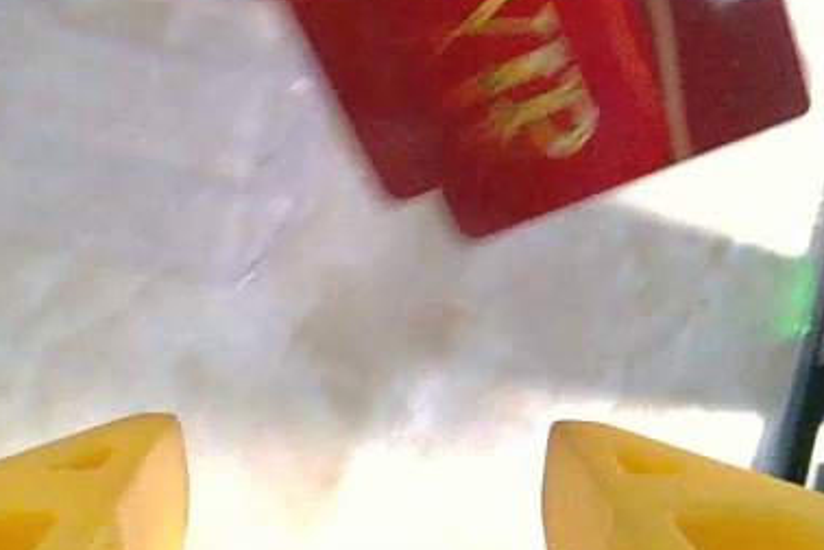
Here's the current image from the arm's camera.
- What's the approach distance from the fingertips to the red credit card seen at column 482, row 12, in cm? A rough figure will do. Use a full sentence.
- The fingertips would come level with the red credit card seen at column 482, row 12 after a forward move of 4cm.
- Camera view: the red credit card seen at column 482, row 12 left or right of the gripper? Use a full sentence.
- The red credit card seen at column 482, row 12 lies to the gripper's right.
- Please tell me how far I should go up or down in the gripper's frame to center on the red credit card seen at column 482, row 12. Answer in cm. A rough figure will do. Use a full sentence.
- The gripper's vertical error to the red credit card seen at column 482, row 12, expressed in its own frame, is 4cm up.
